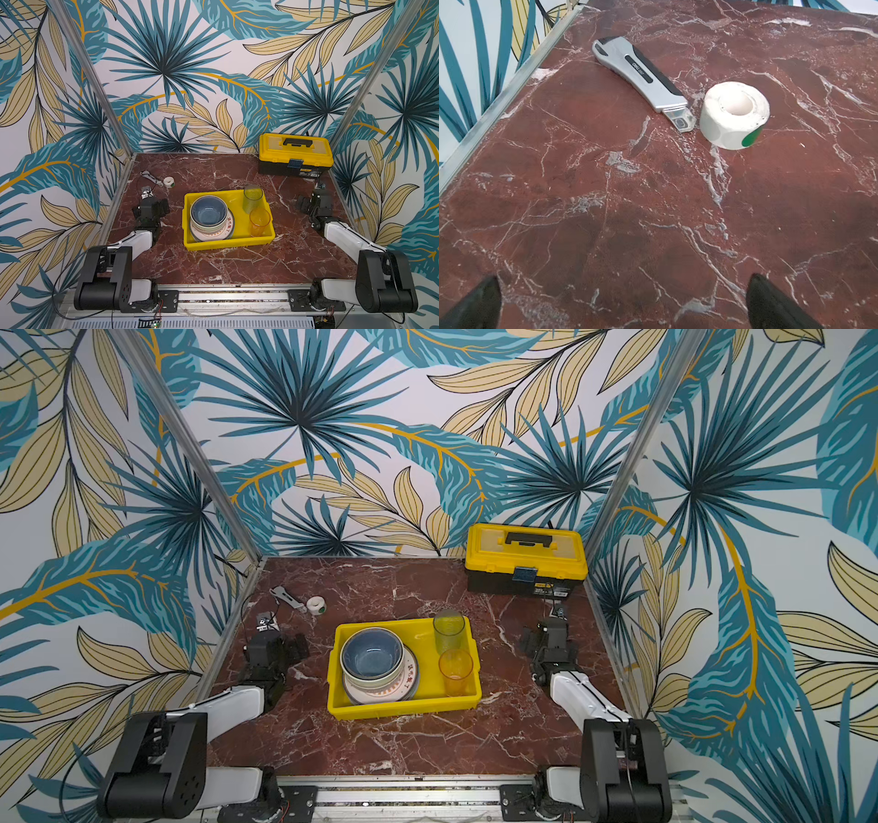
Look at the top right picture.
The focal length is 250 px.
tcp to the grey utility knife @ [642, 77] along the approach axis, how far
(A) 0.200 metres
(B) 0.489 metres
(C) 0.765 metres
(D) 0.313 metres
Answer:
A
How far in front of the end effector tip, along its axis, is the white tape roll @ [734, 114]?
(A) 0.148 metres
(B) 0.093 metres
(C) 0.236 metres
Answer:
A
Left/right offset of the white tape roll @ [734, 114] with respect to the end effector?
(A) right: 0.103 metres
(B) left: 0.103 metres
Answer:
A
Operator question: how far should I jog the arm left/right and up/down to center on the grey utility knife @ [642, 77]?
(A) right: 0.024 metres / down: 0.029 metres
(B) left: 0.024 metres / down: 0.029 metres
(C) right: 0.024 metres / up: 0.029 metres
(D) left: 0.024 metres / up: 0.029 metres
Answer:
C
